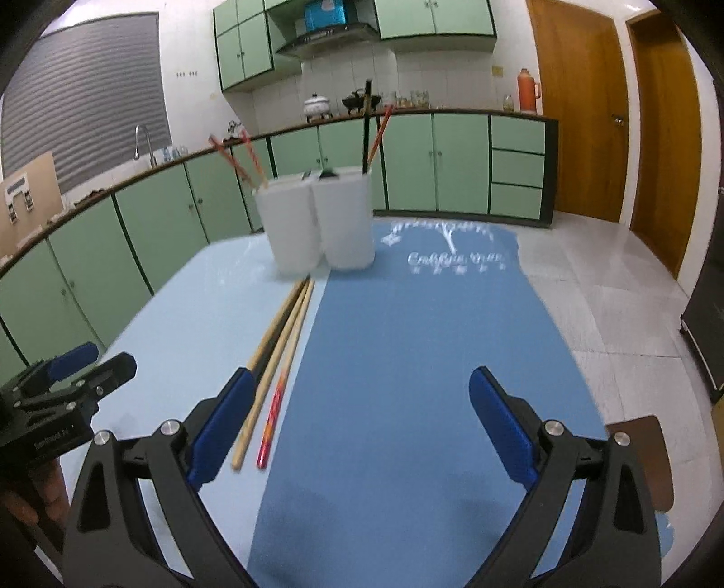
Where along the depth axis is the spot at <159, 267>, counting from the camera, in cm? Somewhere near 126 centimeters.
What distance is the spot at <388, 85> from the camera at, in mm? 1834 millimeters from the camera.
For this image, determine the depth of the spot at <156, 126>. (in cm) 138 centimeters from the camera.
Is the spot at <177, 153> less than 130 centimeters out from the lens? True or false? False.
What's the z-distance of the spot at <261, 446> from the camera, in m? Depth: 0.17 meters.
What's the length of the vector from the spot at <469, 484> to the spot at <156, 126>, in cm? My estimate is 251 centimeters.
